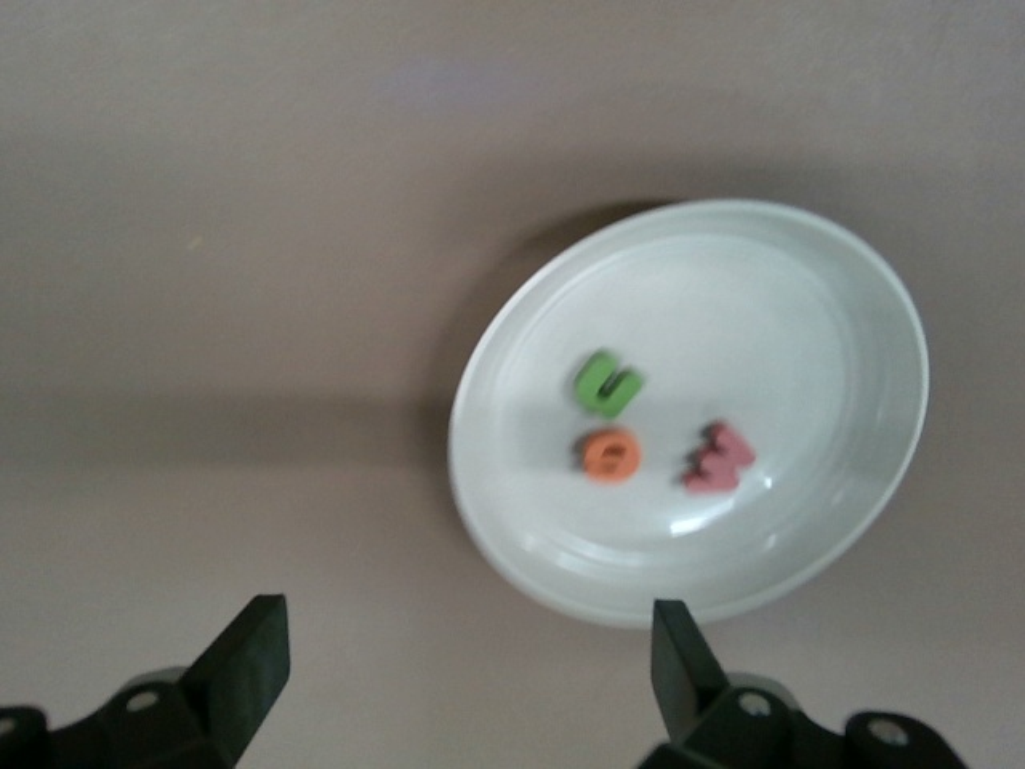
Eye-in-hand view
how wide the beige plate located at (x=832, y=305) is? 197mm
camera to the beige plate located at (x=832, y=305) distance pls 245mm
